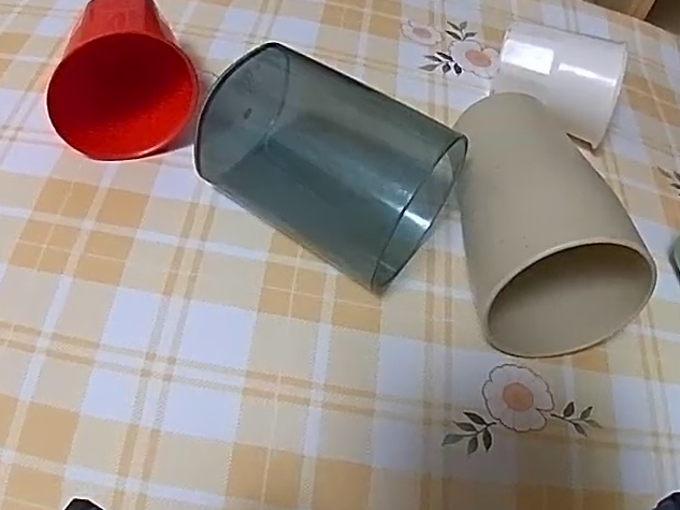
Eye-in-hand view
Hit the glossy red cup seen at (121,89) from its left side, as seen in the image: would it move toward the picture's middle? yes
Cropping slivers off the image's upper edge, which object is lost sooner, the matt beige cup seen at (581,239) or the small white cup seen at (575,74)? the small white cup
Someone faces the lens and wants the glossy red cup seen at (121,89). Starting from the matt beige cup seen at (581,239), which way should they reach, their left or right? right
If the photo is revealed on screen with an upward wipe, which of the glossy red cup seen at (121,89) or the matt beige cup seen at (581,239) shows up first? the matt beige cup
